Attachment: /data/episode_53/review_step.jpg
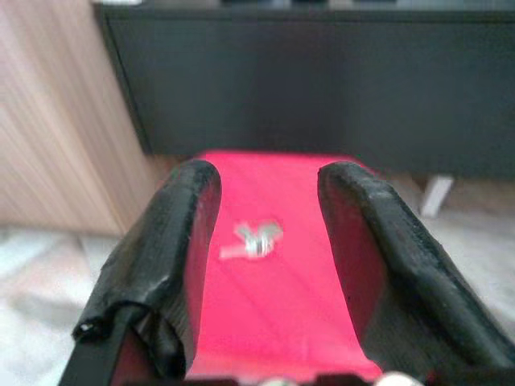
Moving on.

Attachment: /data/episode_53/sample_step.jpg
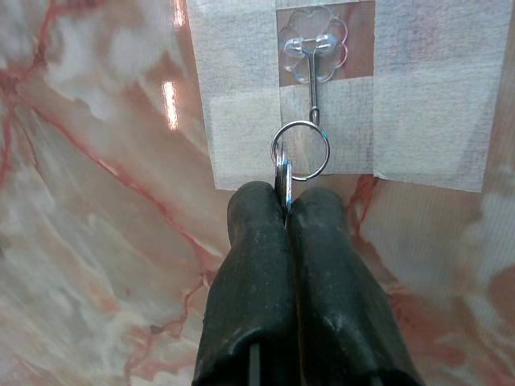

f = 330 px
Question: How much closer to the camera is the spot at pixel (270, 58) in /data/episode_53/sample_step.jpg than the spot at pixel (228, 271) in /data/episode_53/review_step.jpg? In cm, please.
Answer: 19.2 centimeters.

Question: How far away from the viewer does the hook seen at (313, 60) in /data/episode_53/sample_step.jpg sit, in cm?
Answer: 10.2 centimeters.

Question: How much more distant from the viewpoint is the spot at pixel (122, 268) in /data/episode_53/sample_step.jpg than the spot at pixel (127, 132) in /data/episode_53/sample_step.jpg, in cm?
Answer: 4.9 centimeters.

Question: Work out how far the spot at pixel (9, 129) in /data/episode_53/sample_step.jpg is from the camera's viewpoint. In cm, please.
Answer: 17.8 centimeters.

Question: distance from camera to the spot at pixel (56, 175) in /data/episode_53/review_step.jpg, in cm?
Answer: 64.1 centimeters.

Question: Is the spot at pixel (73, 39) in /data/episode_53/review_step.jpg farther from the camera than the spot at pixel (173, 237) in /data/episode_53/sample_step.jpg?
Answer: Yes.

